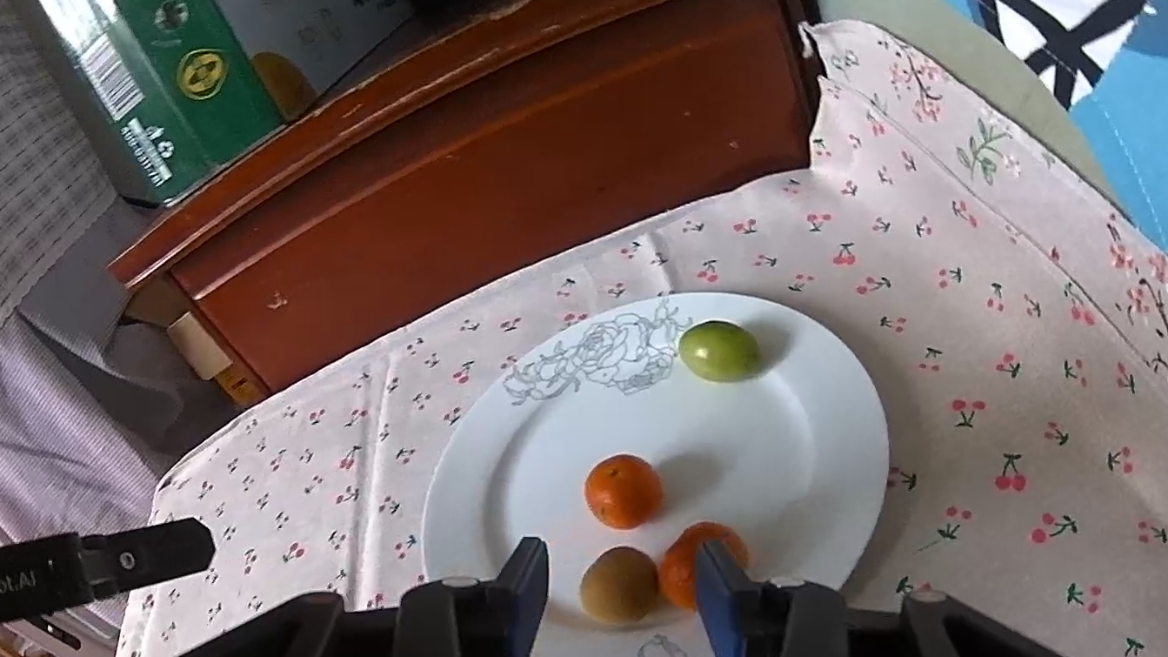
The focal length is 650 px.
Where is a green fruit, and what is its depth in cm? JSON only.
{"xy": [718, 352], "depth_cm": 28.0}
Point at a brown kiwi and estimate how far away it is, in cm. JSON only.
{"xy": [618, 585], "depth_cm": 22.0}
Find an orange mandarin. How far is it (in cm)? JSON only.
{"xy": [623, 489], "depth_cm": 24.9}
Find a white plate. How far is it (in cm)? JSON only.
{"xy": [834, 426], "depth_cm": 24.9}
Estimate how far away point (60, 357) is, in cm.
45.3
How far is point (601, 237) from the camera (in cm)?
41.1
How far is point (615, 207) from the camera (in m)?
0.40
